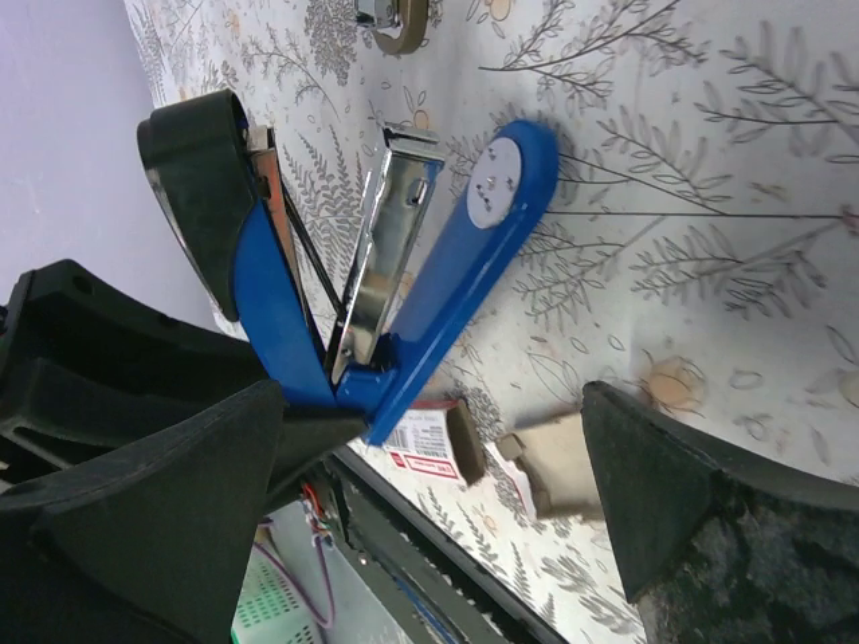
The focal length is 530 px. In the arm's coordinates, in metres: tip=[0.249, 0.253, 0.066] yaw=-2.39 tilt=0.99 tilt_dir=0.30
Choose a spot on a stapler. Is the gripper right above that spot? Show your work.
Stapler: at (212, 171)
Where the gripper would land: (572, 332)
Offset right in the picture ≈ -0.044 m
Offset up in the picture ≈ 0.059 m
Picture right, in the arm's axes = (cos(yaw), sin(yaw)) = (cos(-2.39), sin(-2.39)) = (-0.731, -0.683)
Picture up, in the arm's axes = (-sin(yaw), cos(yaw)) = (0.683, -0.731)
Move = offset right * picture right + offset up * picture up = -0.044 * (-0.731, -0.683) + 0.059 * (0.683, -0.731) = (0.072, -0.013) m
Target = tip + move = (0.249, 0.253) + (0.072, -0.013) = (0.321, 0.240) m
Distance to move = sqrt(0.072^2 + (-0.013)^2) = 0.073 m
Lined up (within 0.02 m)? 0.073 >= 0.02, so no
